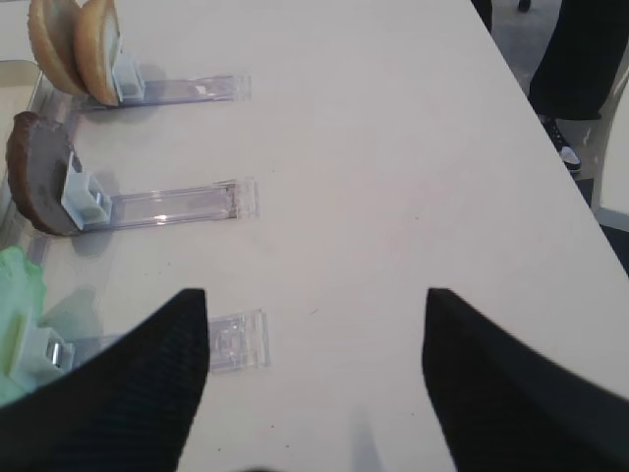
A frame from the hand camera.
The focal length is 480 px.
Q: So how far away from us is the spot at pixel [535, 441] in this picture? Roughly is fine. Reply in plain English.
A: From where the picture was taken, the spot at pixel [535, 441] is about 69 mm away.
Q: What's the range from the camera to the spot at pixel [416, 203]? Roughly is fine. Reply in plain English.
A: The spot at pixel [416, 203] has a depth from the camera of 369 mm.
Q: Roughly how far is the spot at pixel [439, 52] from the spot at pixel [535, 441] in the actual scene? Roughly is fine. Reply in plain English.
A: Measured in 3D, the distance from the spot at pixel [439, 52] to the spot at pixel [535, 441] is 478 mm.
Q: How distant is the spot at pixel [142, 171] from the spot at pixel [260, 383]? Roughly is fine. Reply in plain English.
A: The segment joining the spot at pixel [260, 383] and the spot at pixel [142, 171] has a length of 194 mm.
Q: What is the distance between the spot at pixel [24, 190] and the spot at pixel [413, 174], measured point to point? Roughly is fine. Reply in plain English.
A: Measured in 3D, the distance from the spot at pixel [24, 190] to the spot at pixel [413, 174] is 269 mm.
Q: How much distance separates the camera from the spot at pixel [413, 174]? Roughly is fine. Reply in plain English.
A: Seen from the camera, the spot at pixel [413, 174] lies at a depth of 388 mm.
